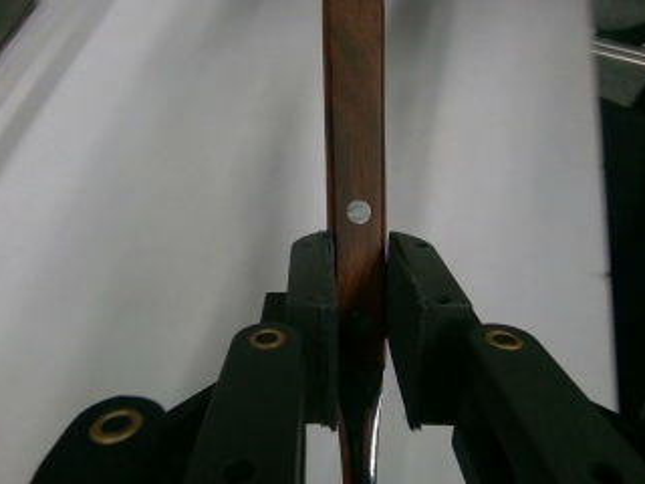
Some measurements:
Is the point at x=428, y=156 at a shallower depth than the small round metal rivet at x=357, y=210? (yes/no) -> no
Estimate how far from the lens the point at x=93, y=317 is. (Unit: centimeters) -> around 14.7 centimeters
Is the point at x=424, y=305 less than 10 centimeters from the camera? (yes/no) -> yes
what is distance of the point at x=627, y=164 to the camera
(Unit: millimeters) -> around 278 millimeters
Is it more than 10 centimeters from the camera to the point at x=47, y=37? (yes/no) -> yes
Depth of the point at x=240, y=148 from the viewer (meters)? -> around 0.179 meters
